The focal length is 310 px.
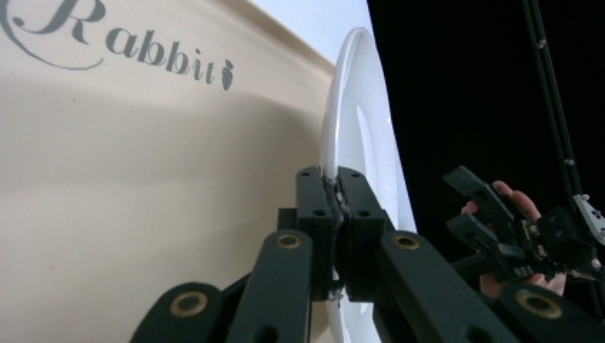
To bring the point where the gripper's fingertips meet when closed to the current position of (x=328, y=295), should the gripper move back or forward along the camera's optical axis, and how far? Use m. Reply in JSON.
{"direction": "back", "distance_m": 0.025}

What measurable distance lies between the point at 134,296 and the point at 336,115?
10.5 centimetres

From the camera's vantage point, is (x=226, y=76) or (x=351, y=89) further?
(x=351, y=89)

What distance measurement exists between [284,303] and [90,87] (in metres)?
0.104

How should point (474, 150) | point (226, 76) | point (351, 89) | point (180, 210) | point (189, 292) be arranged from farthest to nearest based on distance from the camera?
point (474, 150) → point (351, 89) → point (226, 76) → point (180, 210) → point (189, 292)

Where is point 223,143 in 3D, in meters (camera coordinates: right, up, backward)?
(-0.041, 0.014, -0.162)

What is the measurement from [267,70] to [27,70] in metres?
0.140

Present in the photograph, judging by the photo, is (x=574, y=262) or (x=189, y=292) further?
(x=574, y=262)

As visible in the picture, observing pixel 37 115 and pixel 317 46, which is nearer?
pixel 37 115

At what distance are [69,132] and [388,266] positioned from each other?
105 millimetres

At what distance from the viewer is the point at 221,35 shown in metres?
0.176

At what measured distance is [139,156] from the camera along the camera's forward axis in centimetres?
11.9

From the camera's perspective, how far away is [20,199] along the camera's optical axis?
8.6 cm

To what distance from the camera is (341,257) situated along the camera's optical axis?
3.54 inches

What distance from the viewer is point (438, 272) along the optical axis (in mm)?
62

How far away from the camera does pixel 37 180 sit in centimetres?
9.0

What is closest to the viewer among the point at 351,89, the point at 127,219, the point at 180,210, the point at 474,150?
the point at 127,219

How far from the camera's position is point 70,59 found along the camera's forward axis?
0.103 meters

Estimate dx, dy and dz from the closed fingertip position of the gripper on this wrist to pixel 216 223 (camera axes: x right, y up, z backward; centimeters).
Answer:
(-5.2, -1.9, -3.6)

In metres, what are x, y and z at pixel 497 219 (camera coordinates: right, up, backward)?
(0.210, -0.052, -0.329)

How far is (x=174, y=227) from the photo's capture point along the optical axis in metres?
0.128

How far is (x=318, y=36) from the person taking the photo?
12.51 inches

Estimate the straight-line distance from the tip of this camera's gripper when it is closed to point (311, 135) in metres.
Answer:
0.150

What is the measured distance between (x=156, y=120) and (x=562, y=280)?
382 millimetres

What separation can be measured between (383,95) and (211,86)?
136mm

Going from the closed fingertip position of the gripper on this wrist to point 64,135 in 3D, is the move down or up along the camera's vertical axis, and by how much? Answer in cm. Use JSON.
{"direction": "up", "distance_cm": 1.8}

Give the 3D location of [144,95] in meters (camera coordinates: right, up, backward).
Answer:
(-0.064, 0.031, -0.126)
